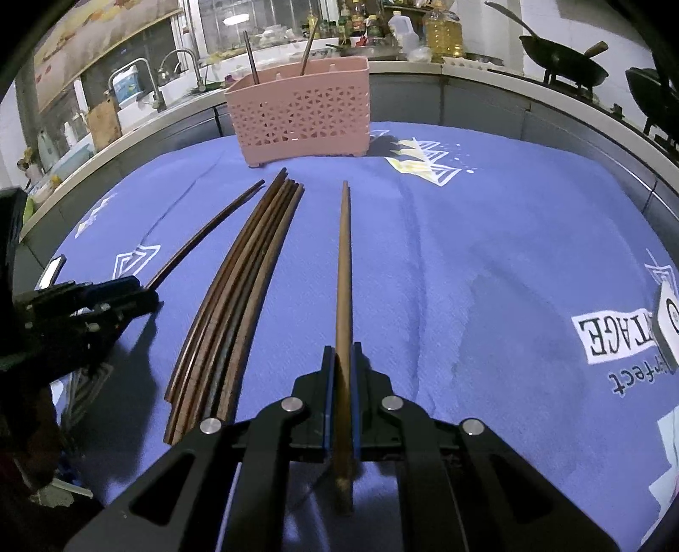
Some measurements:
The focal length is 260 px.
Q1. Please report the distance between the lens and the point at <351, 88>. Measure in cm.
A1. ~21.0 cm

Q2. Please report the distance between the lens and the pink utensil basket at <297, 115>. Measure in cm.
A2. ~23.6 cm

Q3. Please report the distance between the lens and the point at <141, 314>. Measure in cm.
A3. ~14.8 cm

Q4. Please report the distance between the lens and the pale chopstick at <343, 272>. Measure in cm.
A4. ~15.7 cm

